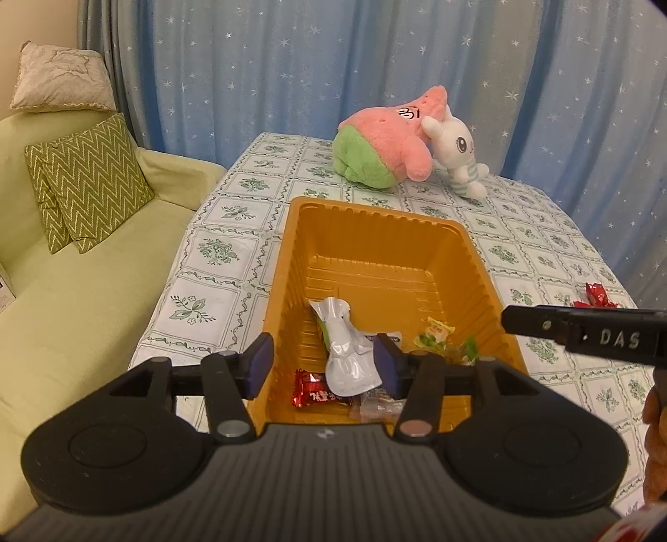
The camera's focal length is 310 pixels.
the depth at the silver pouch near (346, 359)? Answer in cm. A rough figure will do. about 24 cm
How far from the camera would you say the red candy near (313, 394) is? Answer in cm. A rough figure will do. about 23 cm
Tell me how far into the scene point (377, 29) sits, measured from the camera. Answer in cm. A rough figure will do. about 67 cm
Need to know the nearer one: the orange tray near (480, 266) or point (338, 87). the orange tray near (480, 266)
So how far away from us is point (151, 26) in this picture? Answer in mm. about 759 mm
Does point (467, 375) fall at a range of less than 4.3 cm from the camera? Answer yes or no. no
